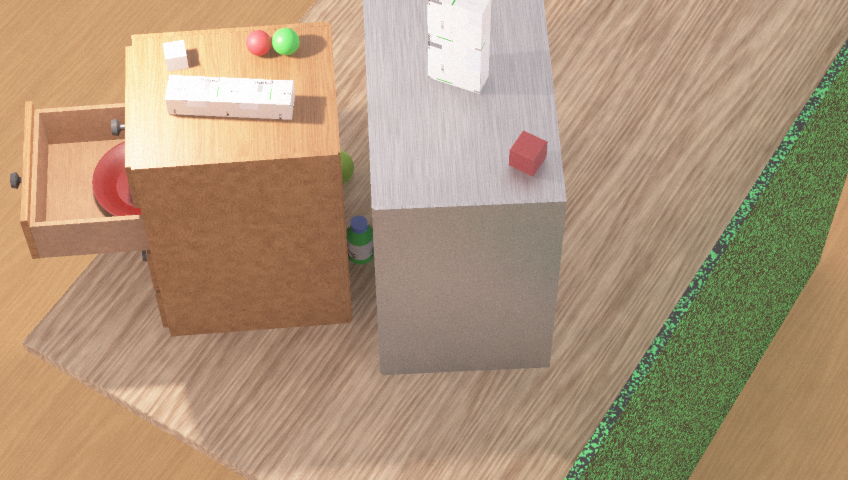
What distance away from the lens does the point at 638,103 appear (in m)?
3.470

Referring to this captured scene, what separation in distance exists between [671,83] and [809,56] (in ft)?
0.907

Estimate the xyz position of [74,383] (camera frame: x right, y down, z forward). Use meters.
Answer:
(-0.796, 0.327, 4.201)

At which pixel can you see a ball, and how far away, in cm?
(285,41), 286.8 cm

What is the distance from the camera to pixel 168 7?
15.806 feet

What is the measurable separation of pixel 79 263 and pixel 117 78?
56.1 centimetres

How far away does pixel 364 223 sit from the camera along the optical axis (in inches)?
126.10

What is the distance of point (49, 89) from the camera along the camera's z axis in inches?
183.85

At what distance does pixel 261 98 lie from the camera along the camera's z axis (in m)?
2.806

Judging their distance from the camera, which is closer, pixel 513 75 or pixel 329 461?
pixel 513 75

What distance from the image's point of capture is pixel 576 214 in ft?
10.929

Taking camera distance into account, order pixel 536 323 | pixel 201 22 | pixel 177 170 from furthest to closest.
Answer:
pixel 201 22 → pixel 536 323 → pixel 177 170

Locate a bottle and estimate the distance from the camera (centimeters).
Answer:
[360,240], 321.4 centimeters

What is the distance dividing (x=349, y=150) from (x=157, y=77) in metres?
0.609

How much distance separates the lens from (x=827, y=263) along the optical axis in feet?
14.333

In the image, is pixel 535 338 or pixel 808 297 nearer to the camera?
pixel 535 338

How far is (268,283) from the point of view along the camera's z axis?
10.102ft

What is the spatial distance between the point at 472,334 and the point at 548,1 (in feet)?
2.797

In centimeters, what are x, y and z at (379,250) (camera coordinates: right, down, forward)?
(-6.8, 1.6, 282.6)
